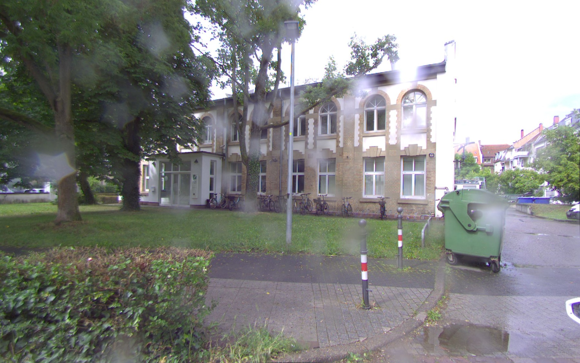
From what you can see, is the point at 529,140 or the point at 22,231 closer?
the point at 22,231

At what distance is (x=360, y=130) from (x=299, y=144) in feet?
13.3

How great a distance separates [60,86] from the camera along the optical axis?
818 cm

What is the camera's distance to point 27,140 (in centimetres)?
1072

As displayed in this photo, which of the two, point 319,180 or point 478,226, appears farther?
point 319,180

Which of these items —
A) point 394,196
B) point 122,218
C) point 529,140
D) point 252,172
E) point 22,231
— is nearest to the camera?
point 22,231

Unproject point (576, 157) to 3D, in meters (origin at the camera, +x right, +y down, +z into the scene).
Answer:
(21.49, -1.93, 22.51)

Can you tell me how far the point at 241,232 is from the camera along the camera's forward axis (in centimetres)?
764

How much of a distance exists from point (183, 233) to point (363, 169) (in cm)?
1230

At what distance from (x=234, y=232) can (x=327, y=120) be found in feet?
41.2

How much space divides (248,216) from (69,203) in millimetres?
5595

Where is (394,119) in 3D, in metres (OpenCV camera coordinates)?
(5.68, -3.40, 16.43)

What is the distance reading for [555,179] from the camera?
24.7 metres

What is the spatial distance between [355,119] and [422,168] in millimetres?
4588

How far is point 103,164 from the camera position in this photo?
41.9 feet

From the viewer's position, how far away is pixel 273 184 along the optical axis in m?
19.8

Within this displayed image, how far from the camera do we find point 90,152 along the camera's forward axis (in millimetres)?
12618

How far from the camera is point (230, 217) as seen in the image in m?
11.1

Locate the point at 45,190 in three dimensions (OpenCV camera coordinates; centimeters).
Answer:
(-2006, 53, 2419)

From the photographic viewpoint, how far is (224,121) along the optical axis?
871 inches

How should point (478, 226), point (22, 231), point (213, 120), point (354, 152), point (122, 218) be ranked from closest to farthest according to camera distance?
1. point (478, 226)
2. point (22, 231)
3. point (122, 218)
4. point (354, 152)
5. point (213, 120)

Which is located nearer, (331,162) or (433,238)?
(433,238)

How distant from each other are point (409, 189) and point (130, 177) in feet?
49.6
